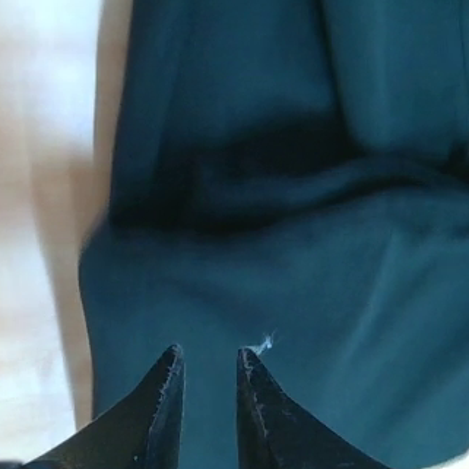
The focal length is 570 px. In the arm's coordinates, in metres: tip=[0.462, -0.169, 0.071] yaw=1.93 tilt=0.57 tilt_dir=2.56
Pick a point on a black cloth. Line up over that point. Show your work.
Black cloth: at (349, 105)
Where the gripper would land: (155, 296)
Error right in the picture: about 0.070 m
Error up in the picture: about 0.051 m
Picture right, in the arm's axes = (cos(yaw), sin(yaw)) = (cos(1.93), sin(1.93)) = (-0.352, 0.936)
Picture up, in the arm's axes = (-sin(yaw), cos(yaw)) = (-0.936, -0.352)
Move = error right * picture right + error up * picture up = 0.070 * (-0.352, 0.936) + 0.051 * (-0.936, -0.352) = (-0.072, 0.048) m
Target = tip + move = (0.462, -0.169) + (-0.072, 0.048) = (0.390, -0.121) m
Length of the move = sqrt((-0.072)^2 + 0.048^2) = 0.087 m
Lined up before moving (within 0.02 m)? 0.087 >= 0.02, so no
